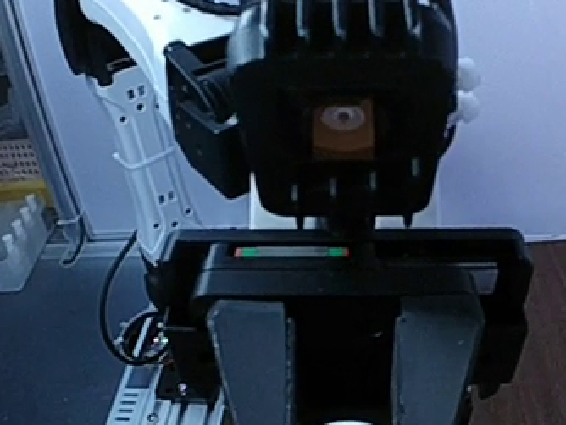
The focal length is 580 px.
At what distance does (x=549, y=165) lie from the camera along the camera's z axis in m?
0.722

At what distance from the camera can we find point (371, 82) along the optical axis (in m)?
0.083

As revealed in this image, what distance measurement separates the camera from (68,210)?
841 millimetres

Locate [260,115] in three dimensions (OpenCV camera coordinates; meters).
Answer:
(-0.004, -0.016, 0.093)

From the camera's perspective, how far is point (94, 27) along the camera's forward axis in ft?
1.396

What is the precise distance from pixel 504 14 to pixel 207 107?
1.659 ft

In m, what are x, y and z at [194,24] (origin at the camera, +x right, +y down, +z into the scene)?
(-0.052, -0.107, 0.315)

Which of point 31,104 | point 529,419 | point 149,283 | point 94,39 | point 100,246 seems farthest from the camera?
point 100,246

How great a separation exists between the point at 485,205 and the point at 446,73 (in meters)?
0.733

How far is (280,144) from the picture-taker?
0.099m

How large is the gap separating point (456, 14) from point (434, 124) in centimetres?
60.9

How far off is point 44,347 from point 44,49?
388mm

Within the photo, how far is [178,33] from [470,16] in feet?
1.465

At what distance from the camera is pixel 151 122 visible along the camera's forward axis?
48.9cm

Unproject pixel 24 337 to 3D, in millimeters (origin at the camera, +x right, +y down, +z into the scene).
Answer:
(-346, 166, 704)

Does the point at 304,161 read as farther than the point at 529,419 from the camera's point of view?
No

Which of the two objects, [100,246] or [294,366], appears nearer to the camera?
[294,366]

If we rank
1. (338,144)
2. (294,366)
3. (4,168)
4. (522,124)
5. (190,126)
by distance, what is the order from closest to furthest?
(338,144)
(294,366)
(190,126)
(522,124)
(4,168)

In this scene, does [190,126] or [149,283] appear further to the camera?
[149,283]

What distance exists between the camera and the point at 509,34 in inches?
25.00

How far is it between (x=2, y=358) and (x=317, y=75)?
731 millimetres

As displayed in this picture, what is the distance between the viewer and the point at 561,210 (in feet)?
2.488

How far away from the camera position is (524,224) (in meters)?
0.779
